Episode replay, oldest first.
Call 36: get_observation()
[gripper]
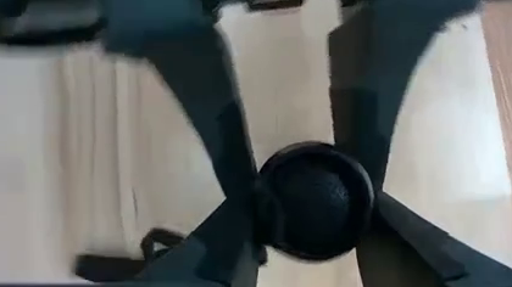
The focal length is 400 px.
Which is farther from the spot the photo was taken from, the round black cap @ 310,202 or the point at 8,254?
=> point at 8,254
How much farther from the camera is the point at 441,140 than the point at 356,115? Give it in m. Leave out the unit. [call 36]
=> 0.080
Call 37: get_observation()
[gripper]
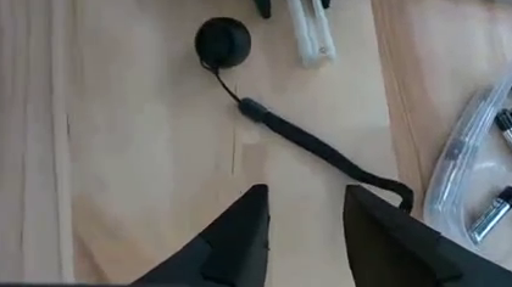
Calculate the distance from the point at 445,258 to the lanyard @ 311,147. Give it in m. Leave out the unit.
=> 0.163
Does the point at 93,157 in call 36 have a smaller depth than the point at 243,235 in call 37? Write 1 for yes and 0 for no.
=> 0
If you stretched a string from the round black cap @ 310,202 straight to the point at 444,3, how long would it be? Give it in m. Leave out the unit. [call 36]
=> 0.062
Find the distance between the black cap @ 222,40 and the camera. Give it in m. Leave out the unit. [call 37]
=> 0.210
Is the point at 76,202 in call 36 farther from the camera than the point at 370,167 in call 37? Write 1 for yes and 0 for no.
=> 0
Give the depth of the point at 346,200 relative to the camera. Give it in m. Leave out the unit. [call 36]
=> 0.086
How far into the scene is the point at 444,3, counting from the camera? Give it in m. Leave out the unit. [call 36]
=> 0.098
